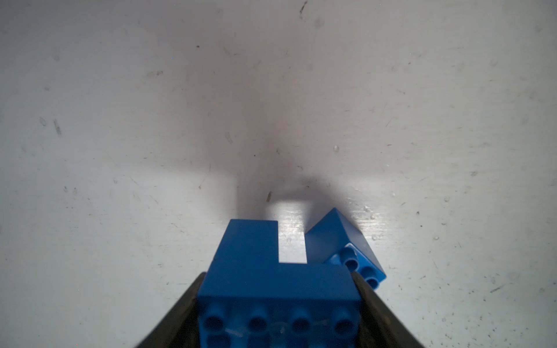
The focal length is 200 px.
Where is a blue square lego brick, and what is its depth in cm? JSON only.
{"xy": [269, 303], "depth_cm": 6.8}
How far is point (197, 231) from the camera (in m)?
0.153
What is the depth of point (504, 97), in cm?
11.4
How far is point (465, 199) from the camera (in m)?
0.131
